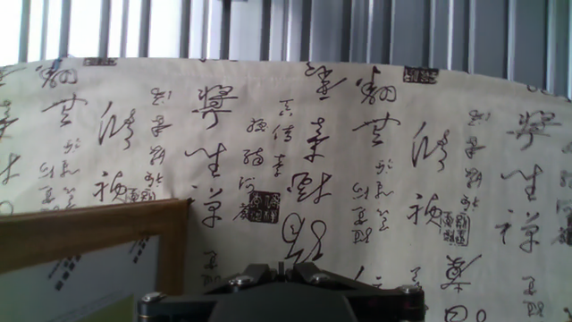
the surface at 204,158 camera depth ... 40 cm
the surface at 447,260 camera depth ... 39 cm
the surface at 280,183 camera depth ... 40 cm
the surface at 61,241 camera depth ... 25 cm
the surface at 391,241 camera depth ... 39 cm
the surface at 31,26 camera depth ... 40 cm
